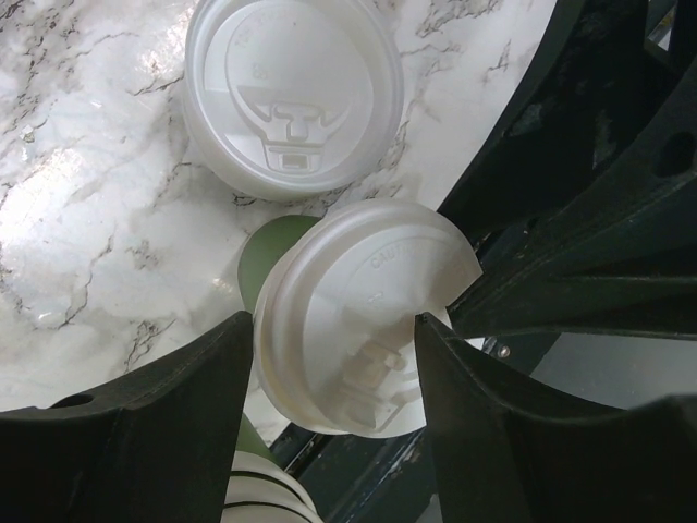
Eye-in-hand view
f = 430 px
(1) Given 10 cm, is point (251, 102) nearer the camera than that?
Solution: no
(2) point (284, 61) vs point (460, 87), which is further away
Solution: point (460, 87)
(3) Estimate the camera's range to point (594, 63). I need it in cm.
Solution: 12.8
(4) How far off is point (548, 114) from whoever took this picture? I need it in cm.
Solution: 13.9
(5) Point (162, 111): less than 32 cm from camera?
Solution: yes
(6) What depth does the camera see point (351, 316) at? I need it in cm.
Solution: 14.1
